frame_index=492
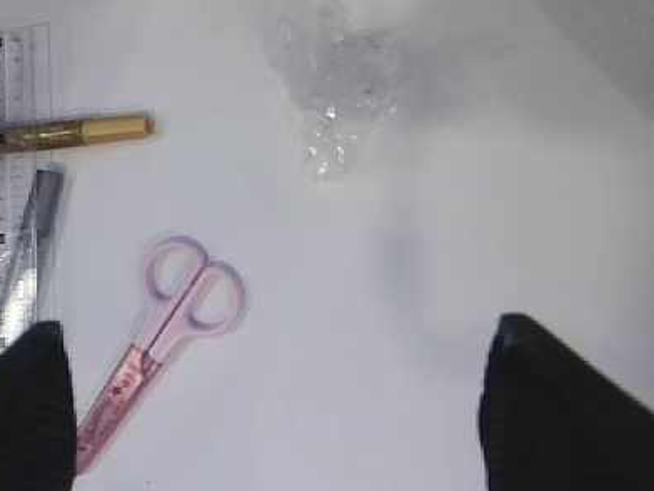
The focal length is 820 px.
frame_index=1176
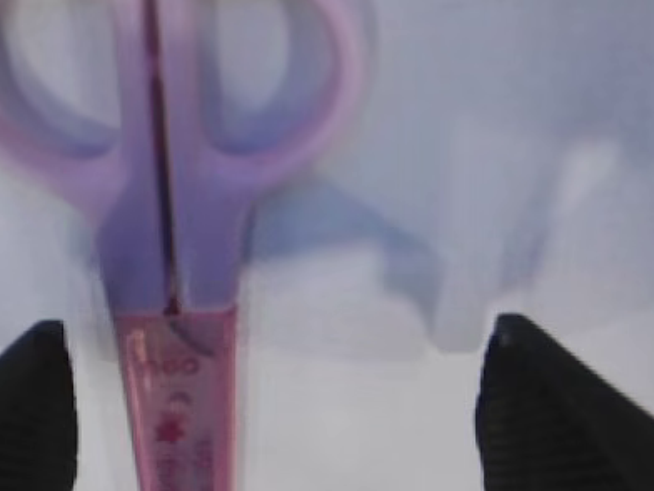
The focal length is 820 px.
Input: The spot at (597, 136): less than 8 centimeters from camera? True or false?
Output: False.
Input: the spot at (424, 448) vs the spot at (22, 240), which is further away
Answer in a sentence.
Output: That's the spot at (424, 448).
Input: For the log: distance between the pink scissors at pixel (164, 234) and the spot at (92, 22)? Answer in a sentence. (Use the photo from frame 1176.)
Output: The distance is about 3.1 centimeters.
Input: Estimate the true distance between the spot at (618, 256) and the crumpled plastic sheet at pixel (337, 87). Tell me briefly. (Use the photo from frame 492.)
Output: Estimated: 14.5 centimeters.
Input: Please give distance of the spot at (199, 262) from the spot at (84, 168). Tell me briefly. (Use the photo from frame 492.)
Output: About 7.9 centimeters apart.
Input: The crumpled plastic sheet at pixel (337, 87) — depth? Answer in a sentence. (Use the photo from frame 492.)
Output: It's about 38.6 centimeters away.
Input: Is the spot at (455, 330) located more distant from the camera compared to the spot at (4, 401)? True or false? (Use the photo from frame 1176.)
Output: True.
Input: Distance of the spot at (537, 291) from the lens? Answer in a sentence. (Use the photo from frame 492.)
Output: The camera is 36.7 centimeters from the spot at (537, 291).
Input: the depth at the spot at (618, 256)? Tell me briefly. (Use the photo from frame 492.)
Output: About 36.2 centimeters from the camera.
